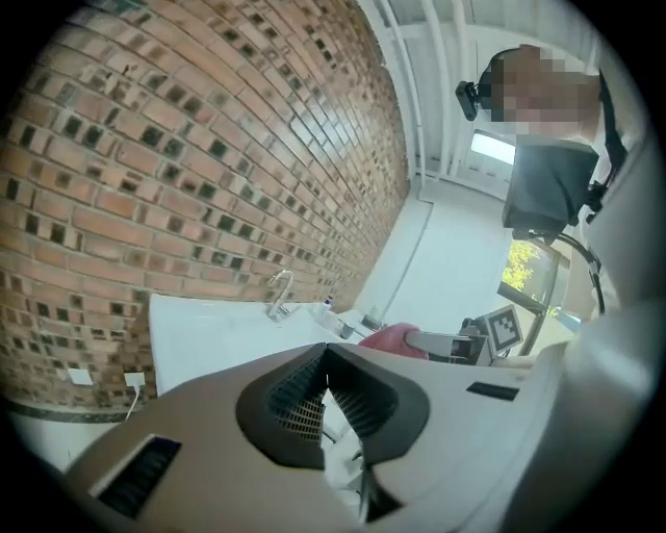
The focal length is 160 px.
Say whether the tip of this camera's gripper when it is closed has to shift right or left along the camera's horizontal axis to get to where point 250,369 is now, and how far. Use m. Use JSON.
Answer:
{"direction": "left", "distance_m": 0.048}

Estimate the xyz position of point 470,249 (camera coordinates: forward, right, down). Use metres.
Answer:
(1.435, 1.617, -0.159)

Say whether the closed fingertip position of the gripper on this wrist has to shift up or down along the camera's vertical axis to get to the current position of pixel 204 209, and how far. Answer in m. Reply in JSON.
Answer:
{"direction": "up", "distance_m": 0.210}

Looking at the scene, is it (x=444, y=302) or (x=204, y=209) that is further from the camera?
(x=444, y=302)

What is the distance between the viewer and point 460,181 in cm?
148.5

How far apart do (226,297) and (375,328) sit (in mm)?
1302

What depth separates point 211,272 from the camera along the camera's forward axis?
46.7 cm

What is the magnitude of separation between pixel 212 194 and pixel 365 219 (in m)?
1.045

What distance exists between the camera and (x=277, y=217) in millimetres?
590

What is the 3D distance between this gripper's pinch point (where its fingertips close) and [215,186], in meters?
0.510

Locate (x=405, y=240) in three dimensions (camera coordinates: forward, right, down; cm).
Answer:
(180.7, 93.0, -27.4)

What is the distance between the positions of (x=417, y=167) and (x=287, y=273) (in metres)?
2.193

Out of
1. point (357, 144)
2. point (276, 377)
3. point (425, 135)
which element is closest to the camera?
point (276, 377)

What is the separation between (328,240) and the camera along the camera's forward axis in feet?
3.052

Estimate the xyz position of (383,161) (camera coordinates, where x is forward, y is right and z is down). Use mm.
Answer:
(1028, 406, -767)

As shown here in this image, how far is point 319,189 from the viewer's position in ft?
2.284

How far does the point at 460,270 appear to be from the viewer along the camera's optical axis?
145.8cm

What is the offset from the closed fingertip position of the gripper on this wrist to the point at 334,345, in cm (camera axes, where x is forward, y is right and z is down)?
(-1.2, -0.5, 0.2)

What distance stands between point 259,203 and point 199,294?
389 mm

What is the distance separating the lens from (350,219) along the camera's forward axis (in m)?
1.012

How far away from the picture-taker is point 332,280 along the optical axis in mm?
1209

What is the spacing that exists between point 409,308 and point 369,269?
2.148 ft

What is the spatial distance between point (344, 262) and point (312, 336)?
0.622m

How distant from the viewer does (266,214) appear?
549mm

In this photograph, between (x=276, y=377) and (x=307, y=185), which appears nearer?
(x=276, y=377)

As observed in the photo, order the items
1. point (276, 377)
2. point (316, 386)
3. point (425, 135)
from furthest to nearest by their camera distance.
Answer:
point (425, 135)
point (316, 386)
point (276, 377)

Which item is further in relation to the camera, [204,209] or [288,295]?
[288,295]
